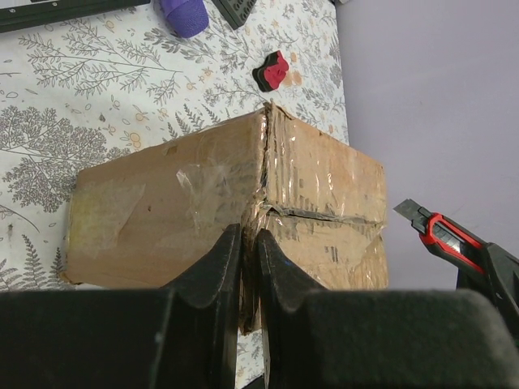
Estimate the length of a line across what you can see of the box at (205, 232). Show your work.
Physical size ≈ 27.0 cm
Endpoints: (66, 276), (383, 177)
Size in pixels = √((383 − 66)² + (276 − 177)²) = 332 px
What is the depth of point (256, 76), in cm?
49.7
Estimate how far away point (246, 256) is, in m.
0.134
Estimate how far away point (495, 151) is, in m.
0.609
